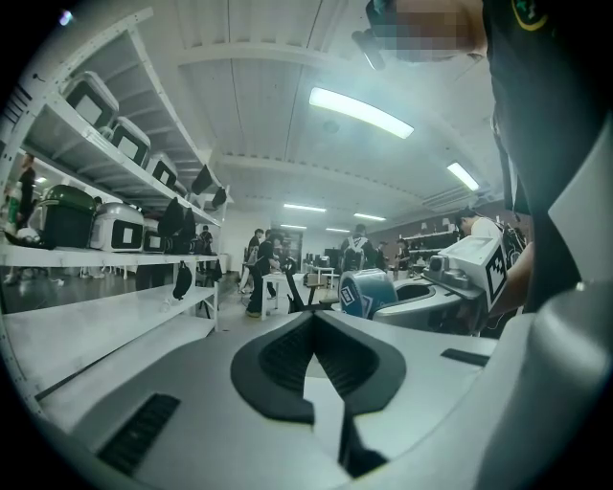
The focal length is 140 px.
Of the point at (278,127) and the point at (251,198), the one with the larger depth is the point at (251,198).
The point at (227,160) sits 219 centimeters from the camera.
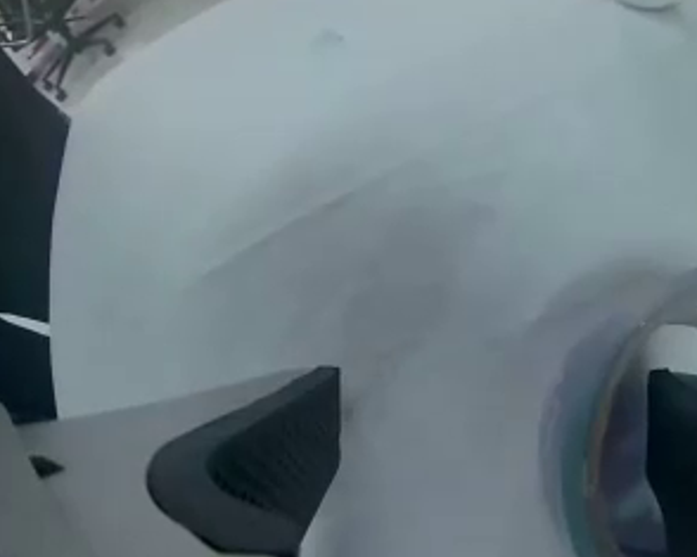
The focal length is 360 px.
Of the counter located at (411,110) and the point at (183,67), the one with the larger depth is the point at (183,67).
The point at (190,77) sits 22 centimeters from the camera.
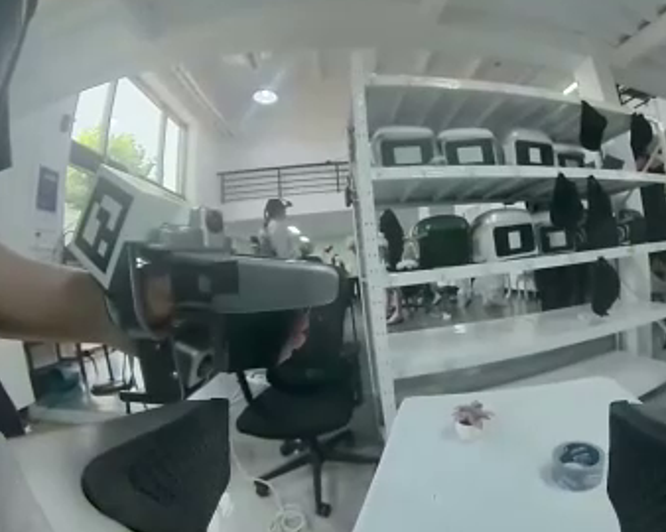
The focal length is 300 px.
Of the small pink flower located at (471,418) and the point at (412,251), the one with the larger depth is the point at (412,251).
The point at (635,266) sits 144 centimeters from the camera.
